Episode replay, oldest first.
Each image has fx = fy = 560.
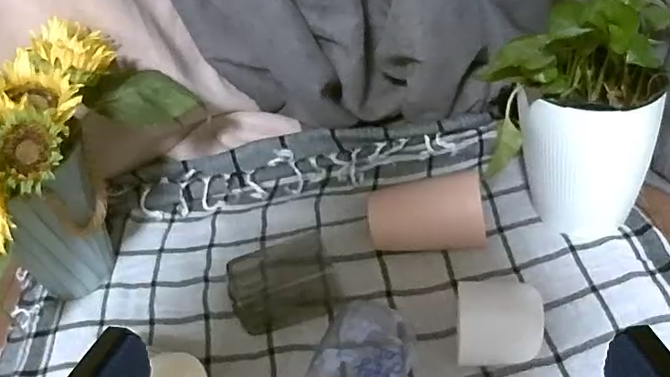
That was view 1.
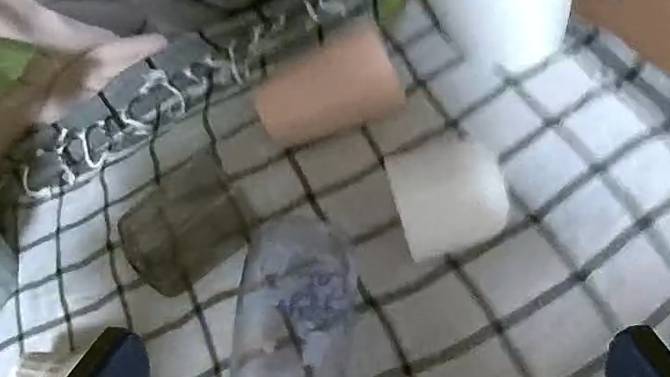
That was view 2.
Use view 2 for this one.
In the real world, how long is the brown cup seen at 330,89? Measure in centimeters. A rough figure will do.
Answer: 11
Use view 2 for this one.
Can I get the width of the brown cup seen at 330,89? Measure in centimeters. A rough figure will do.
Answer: 7
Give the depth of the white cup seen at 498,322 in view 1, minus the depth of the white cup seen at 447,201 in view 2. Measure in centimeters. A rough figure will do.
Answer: 8
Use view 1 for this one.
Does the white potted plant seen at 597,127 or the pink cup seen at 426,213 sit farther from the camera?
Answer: pink cup
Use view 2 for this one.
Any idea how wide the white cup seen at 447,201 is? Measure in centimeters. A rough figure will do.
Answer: 7
